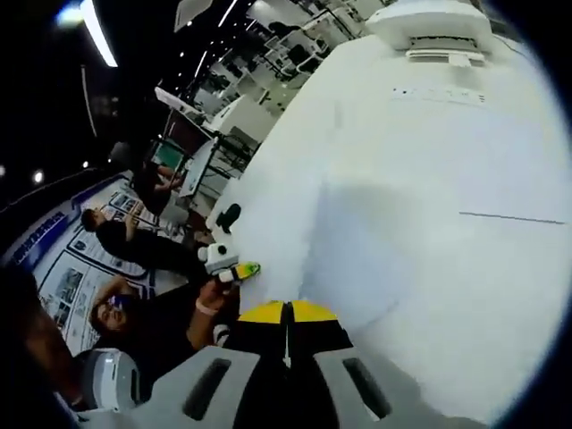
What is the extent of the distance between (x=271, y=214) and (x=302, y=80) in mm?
1904

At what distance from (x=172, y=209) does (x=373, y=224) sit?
225.5 cm

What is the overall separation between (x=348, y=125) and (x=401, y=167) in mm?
192

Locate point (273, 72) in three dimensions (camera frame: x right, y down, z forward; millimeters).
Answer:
(-310, -3538, 3619)

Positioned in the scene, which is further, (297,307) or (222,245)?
(222,245)

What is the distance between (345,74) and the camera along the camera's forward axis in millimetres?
498

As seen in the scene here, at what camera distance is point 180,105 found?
2.499 metres

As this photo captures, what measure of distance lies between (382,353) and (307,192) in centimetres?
33.6

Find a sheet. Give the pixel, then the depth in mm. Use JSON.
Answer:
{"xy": [393, 162], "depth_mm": 277}

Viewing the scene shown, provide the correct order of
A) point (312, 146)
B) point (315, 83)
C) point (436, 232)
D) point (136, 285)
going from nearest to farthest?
point (436, 232)
point (312, 146)
point (315, 83)
point (136, 285)

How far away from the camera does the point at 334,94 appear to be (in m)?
0.487

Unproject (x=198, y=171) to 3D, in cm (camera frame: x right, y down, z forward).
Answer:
(-36.2, -18.9, 70.1)

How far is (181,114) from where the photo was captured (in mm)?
580

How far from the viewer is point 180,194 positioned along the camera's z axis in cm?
84.1

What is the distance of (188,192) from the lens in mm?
698

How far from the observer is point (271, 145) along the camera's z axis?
0.628 meters

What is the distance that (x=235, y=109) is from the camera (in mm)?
1693

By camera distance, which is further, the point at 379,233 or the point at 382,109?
the point at 382,109
